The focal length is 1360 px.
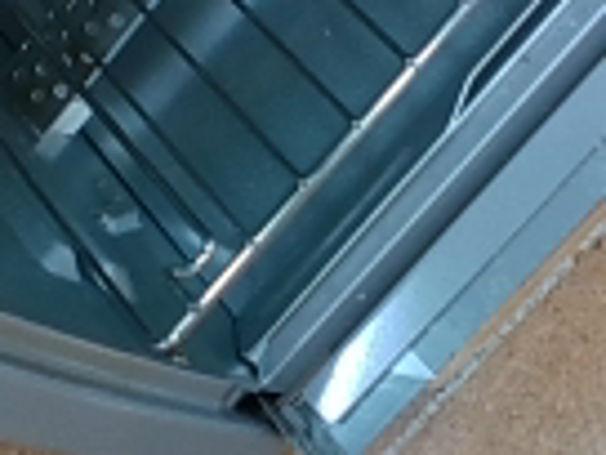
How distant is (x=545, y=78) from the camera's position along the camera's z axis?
335mm

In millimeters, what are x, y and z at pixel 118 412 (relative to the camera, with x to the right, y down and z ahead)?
(-42, 42, 311)

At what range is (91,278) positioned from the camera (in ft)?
1.078

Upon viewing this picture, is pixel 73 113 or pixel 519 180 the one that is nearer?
pixel 519 180

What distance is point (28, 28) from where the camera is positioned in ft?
1.394

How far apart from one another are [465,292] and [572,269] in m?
0.069

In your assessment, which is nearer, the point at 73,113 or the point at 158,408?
the point at 158,408

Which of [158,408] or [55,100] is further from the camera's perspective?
[55,100]

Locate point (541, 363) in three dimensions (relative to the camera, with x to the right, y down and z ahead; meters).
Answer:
(0.071, 0.041, 0.411)

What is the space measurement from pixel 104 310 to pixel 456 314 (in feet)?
0.303

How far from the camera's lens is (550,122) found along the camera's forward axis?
34.4cm

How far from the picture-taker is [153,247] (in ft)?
1.187

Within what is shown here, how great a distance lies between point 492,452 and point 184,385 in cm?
12.3

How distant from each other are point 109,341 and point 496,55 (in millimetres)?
120

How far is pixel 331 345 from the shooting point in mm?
359

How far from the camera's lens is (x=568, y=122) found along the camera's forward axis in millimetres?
343

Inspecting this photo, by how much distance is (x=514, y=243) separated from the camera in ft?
1.144

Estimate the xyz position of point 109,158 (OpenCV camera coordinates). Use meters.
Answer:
(-0.058, -0.021, 0.402)

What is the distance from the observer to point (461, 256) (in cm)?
35.1

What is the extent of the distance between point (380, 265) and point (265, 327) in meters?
0.035

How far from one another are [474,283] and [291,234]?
5.0cm
